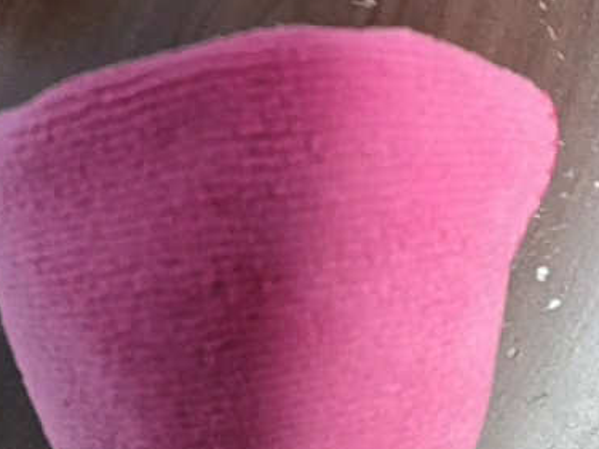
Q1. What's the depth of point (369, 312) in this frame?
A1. 4.9 centimeters

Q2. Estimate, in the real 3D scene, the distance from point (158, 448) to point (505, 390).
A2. 13.1 centimeters

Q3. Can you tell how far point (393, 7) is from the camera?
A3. 16.0 centimeters

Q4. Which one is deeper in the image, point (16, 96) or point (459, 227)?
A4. Point (16, 96)

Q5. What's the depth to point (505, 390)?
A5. 15.1 centimeters

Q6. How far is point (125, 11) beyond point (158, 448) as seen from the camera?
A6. 13.6 centimeters

